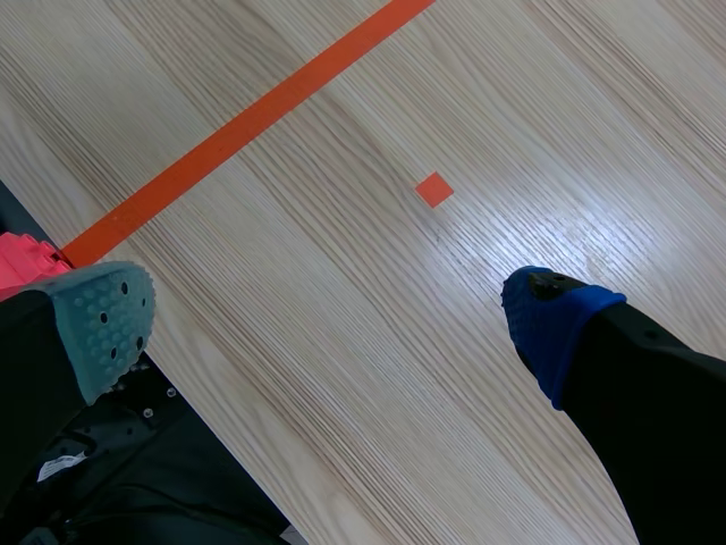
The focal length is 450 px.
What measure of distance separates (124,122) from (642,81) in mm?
377

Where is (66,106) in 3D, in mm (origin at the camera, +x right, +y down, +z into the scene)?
(-200, -108, 289)

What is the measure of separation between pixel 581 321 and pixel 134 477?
0.491 meters

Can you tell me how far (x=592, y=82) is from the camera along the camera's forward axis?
0.331 m

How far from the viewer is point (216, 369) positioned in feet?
0.898

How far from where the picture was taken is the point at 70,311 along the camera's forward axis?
8.6 cm

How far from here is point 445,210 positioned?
305mm

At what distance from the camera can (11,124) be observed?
0.930 feet

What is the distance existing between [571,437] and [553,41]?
0.287m

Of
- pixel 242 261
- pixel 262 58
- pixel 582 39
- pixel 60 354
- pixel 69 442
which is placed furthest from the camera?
pixel 69 442

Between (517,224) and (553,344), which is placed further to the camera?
(517,224)

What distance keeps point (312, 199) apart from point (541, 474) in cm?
23.3

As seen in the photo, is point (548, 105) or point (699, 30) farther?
point (699, 30)

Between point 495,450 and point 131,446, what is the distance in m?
0.373

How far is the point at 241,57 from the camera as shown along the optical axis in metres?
0.306

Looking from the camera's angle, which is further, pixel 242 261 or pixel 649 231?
pixel 649 231

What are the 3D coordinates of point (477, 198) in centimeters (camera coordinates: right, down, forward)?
(7.4, -5.0, 30.8)

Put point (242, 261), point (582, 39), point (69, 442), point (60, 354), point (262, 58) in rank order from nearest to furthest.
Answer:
1. point (60, 354)
2. point (242, 261)
3. point (262, 58)
4. point (582, 39)
5. point (69, 442)

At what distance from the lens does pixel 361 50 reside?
0.316 m

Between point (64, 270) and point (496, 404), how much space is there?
0.280m

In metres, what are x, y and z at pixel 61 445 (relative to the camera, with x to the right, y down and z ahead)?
(-0.302, 0.172, 0.429)

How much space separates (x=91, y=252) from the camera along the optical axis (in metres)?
0.276

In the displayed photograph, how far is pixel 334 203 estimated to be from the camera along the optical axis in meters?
0.297
